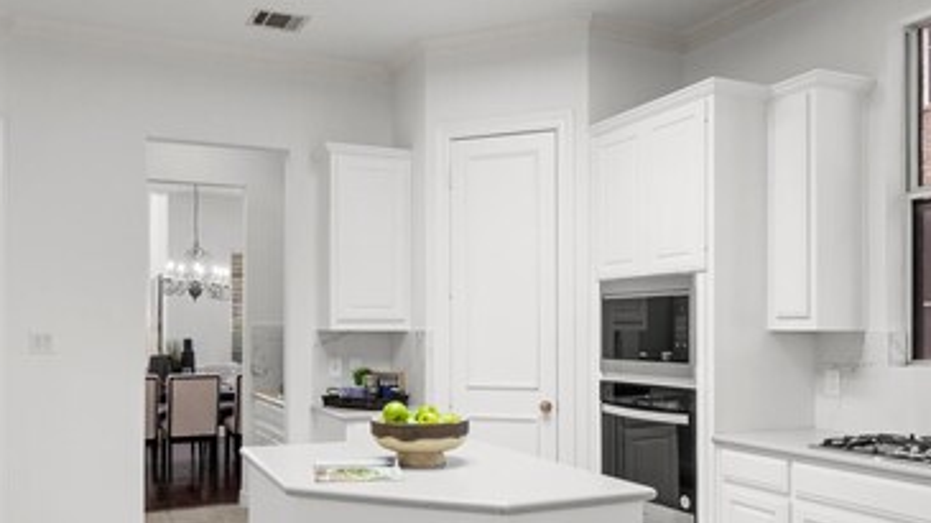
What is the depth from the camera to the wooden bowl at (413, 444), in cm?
250.6
